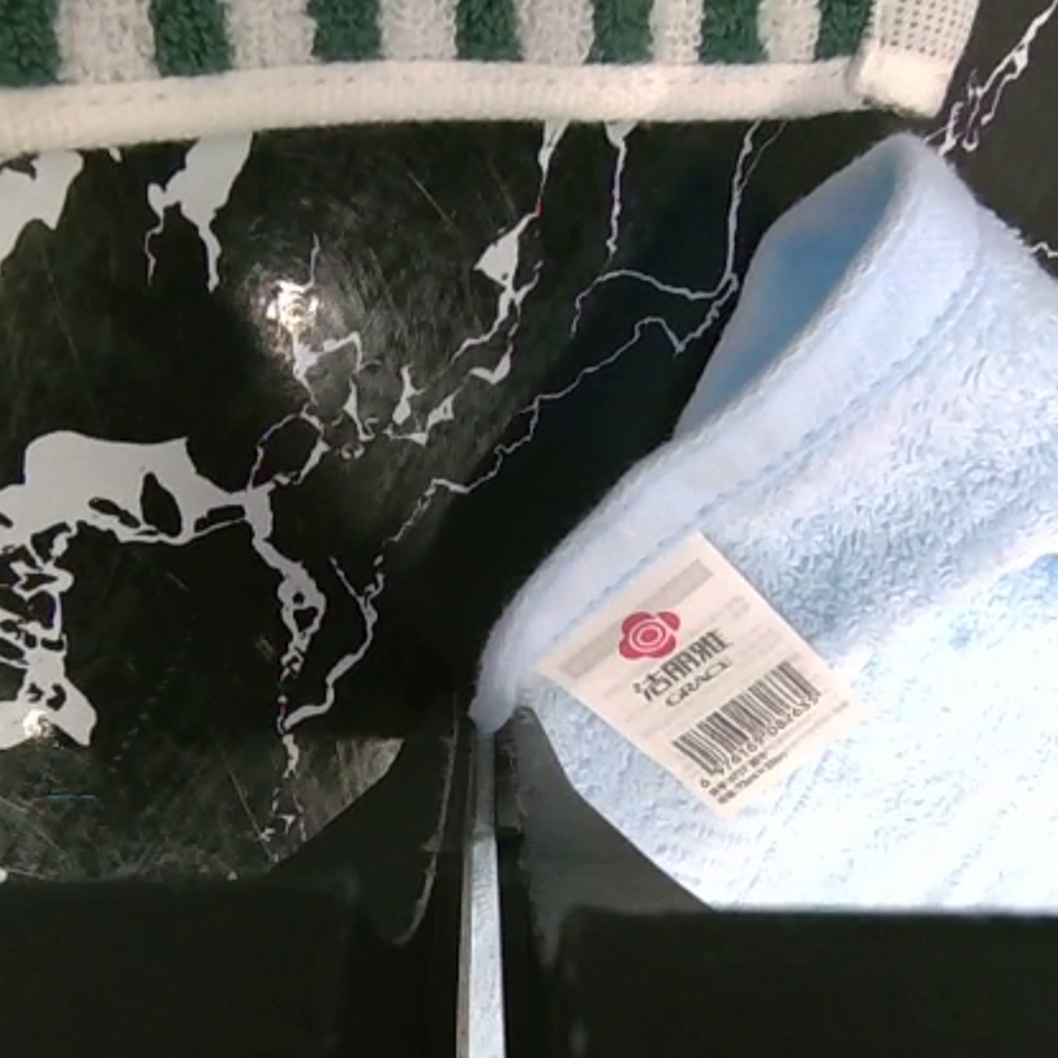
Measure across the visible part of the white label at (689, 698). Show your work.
Actual span ≈ 2.9 cm
Edge pixels: (640, 747), (777, 614)
Span in pixels = √((777 - 640)² + (747 - 614)²) = 191 px
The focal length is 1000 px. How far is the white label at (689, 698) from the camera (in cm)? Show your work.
Distance from the camera = focal length × actual span / span in pixels = 1000 × 2.9 / 191 = 15.2 cm
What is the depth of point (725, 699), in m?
0.153
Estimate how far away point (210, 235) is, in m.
0.111
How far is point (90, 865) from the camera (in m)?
0.139
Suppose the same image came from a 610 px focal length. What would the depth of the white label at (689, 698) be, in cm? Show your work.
Distance from the camera = focal length × actual span / span in pixels = 610 × 2.9 / 191 = 9.3 cm
